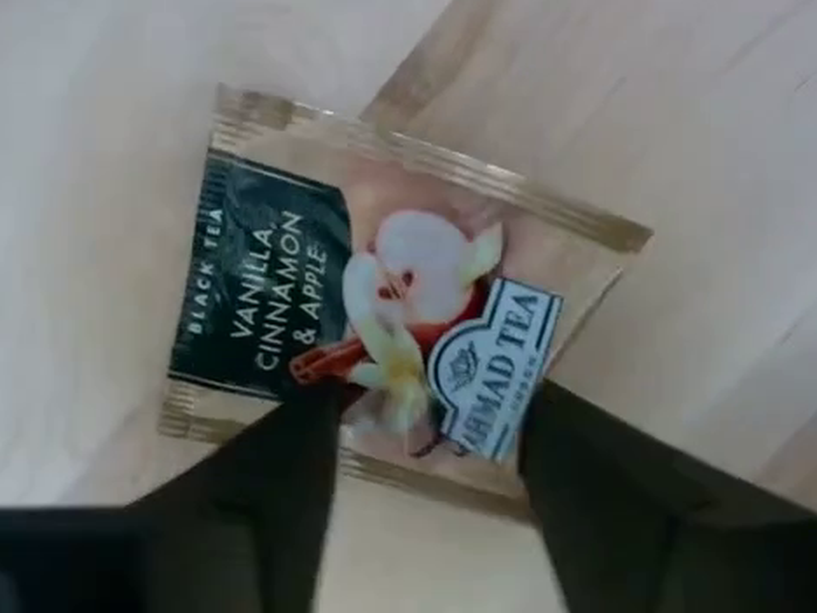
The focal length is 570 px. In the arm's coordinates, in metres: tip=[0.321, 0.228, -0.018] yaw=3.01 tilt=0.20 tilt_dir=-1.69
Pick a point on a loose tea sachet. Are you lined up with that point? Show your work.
Loose tea sachet: pixel (393, 299)
Going straight down, the gripper lands at: (431, 402)
Gap right in the image ≈ -0.007 m
Gap up in the image ≈ 0.023 m
Image right, in the arm's axes = (cos(yaw), sin(yaw)) = (cos(3.01), sin(3.01)) = (-0.991, 0.131)
Image up, in the arm's axes = (-sin(yaw), cos(yaw)) = (-0.131, -0.991)
Move = gap right × image right + gap up × image up = -0.007 × (-0.991, 0.131) + 0.023 × (-0.131, -0.991) = (0.004, -0.024) m
New position = tip + move = (0.321, 0.228) + (0.004, -0.024) = (0.325, 0.204) m
Distance to move = √(0.004² + (-0.024)²) = 0.024 m
Lined up (within 0.02 m)? 0.024 ≥ 0.02, so no
